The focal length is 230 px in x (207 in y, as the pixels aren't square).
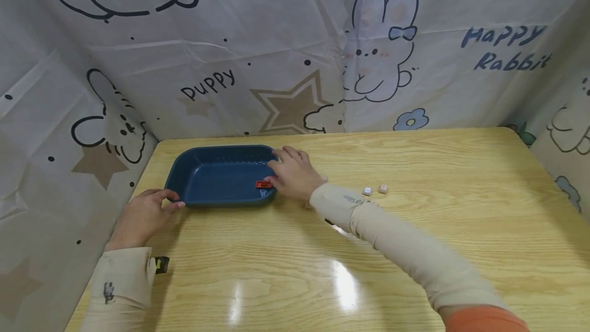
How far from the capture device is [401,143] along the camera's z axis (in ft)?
2.03

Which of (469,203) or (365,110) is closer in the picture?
(469,203)

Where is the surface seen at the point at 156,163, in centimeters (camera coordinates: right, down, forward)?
(-39.1, -0.7, 62.2)

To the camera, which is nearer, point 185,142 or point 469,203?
point 469,203

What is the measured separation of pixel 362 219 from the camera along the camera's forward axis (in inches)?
12.89

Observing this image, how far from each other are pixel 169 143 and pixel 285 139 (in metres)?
0.33

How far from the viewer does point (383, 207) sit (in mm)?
510

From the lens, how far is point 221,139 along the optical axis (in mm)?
638

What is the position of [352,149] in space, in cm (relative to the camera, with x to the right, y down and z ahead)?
(14.2, -5.1, 62.0)

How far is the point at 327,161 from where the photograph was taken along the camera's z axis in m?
0.59

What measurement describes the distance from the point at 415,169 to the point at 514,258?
25.8 centimetres

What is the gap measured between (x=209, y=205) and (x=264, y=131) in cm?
26.1

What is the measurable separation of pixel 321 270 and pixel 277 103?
423 millimetres

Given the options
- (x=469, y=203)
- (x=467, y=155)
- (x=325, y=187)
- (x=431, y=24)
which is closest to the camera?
(x=325, y=187)

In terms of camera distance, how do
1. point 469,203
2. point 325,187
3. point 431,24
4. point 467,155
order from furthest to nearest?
1. point 467,155
2. point 469,203
3. point 431,24
4. point 325,187

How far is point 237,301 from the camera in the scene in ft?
1.36

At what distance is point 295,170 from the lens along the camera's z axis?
40.8cm

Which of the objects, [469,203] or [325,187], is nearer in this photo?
[325,187]

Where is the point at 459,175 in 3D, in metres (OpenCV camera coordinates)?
(0.384, 0.024, 0.554)

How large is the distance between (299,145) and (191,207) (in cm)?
32.0

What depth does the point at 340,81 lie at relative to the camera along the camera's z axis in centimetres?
51.8

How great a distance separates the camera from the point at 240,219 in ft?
1.67

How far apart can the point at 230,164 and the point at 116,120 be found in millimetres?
281
